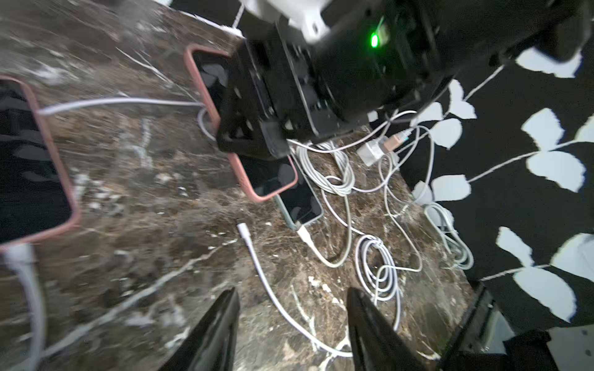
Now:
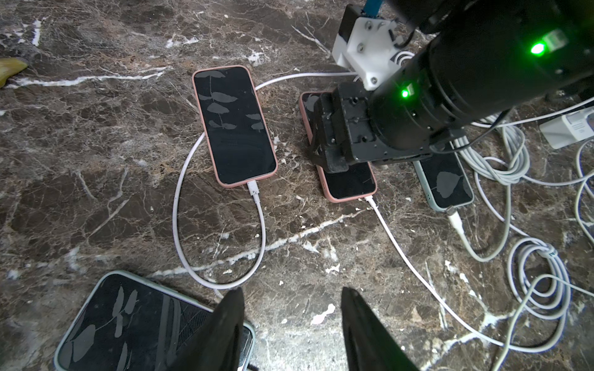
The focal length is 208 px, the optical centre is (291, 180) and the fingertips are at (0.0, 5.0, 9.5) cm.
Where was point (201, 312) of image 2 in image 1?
out of view
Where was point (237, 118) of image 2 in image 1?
out of view
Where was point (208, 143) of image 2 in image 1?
out of view
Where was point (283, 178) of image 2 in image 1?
[92, 230]
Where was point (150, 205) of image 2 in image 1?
out of view
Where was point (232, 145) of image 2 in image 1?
out of view
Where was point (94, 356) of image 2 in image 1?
out of view
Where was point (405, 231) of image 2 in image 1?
[268, 258]
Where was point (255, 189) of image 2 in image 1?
[26, 256]
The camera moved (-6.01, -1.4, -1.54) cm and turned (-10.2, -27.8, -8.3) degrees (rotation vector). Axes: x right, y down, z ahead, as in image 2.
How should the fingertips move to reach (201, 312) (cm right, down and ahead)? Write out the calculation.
In image 1: out of view, so can't triangulate
Depth ≈ 19.5 cm
Right of the camera ≈ -8.5 cm
Down from the camera ≈ 11.6 cm
Offset = (right, down, depth) - fingertips = (-8.5, 11.6, 19.5) - (0.0, 5.0, 9.5) = (-8.5, 6.6, 10.0) cm
Between the fingers? no
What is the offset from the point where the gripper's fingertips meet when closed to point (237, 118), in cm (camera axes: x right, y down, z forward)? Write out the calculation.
In image 1: out of view, so can't triangulate
Depth ≈ 25.8 cm
Right of the camera ≈ -6.7 cm
Down from the camera ≈ -7.2 cm
Offset = (right, down, depth) - fingertips = (-6.7, -7.2, 25.8) - (0.0, 5.0, 9.5) = (-6.7, -12.2, 16.3) cm
Between the fingers? no
